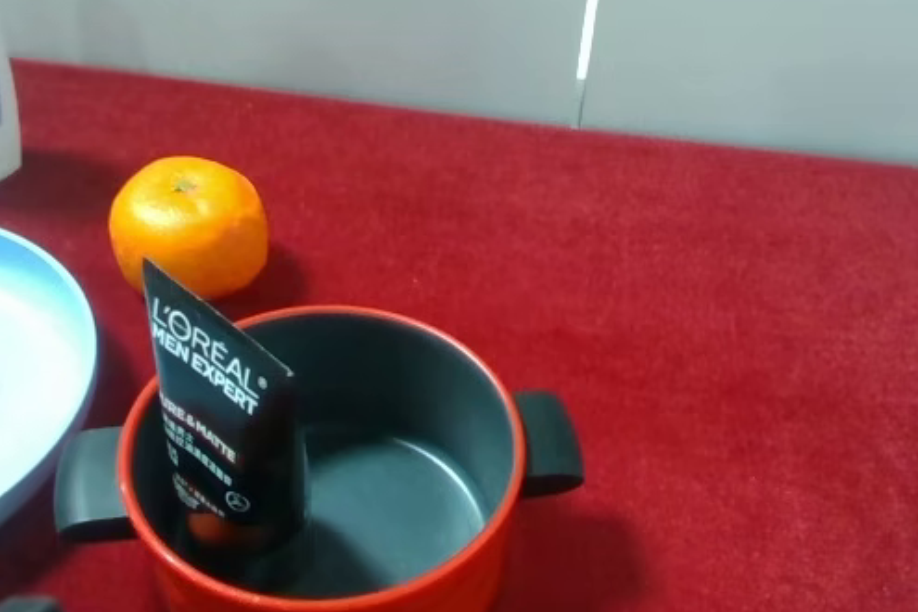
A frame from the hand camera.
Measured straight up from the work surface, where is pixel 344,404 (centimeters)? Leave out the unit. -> 1.6
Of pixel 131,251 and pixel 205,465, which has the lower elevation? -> pixel 131,251
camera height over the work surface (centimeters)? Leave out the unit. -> 38.0
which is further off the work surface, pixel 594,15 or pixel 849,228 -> pixel 594,15
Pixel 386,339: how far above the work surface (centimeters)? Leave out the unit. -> 5.7
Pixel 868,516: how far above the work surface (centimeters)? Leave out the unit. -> 0.0
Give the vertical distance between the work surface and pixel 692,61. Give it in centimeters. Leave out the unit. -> 3.9
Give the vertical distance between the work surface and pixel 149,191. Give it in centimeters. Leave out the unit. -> 5.3
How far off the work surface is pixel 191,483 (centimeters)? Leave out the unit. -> 5.5
